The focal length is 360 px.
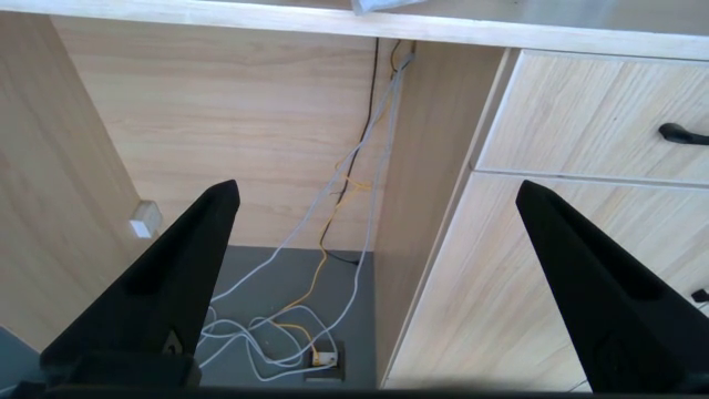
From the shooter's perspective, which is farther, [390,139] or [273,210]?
[273,210]

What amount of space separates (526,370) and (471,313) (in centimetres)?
30.3

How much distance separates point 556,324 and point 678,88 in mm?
443

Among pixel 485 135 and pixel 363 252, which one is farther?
pixel 363 252

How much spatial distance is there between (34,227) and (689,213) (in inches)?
43.32

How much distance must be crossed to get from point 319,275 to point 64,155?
745 millimetres

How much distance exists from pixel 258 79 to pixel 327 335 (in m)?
0.73

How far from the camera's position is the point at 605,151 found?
1.173 feet

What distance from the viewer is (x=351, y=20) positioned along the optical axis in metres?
0.27

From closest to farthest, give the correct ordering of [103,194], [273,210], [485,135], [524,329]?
[485,135], [524,329], [103,194], [273,210]

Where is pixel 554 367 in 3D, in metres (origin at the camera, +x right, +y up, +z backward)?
(0.408, -0.331, -0.769)

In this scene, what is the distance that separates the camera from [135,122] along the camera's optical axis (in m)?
0.92

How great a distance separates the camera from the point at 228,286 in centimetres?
118.5

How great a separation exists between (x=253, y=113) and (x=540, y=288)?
28.59 inches

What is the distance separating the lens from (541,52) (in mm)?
287

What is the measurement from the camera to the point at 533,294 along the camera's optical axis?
55.5 cm

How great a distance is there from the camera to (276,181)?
3.482ft

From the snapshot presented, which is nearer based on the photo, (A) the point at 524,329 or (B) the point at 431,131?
(B) the point at 431,131

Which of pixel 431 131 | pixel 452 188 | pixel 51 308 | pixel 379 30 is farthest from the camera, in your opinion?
pixel 51 308

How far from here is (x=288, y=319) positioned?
1122 millimetres

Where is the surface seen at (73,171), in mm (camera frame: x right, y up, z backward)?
(-658, 86, -842)

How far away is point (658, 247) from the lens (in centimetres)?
47.0

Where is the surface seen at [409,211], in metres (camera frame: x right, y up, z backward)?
(0.094, -0.006, -0.678)
